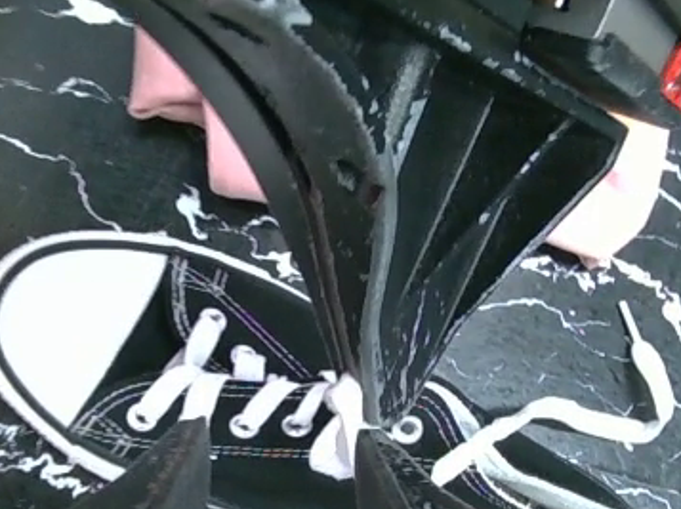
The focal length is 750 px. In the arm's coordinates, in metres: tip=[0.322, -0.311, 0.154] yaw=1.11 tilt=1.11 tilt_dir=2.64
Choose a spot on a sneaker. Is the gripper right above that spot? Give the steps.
Sneaker: at (124, 365)
Where the gripper would land: (258, 482)
Error right in the picture ≈ -0.046 m
Error up in the picture ≈ 0.036 m
Picture right, in the arm's axes = (cos(yaw), sin(yaw)) = (cos(1.11), sin(1.11)) = (0.445, 0.896)
Picture up, in the arm's axes = (-sin(yaw), cos(yaw)) = (-0.896, 0.445)
Move = error right × picture right + error up × picture up = -0.046 × (0.445, 0.896) + 0.036 × (-0.896, 0.445) = (-0.053, -0.025) m
Goal = tip + move = (0.322, -0.311) + (-0.053, -0.025) = (0.269, -0.336) m
Length of the move = √((-0.053)² + (-0.025)²) = 0.059 m
Lined up (within 0.02 m)? 0.059 ≥ 0.02, so no
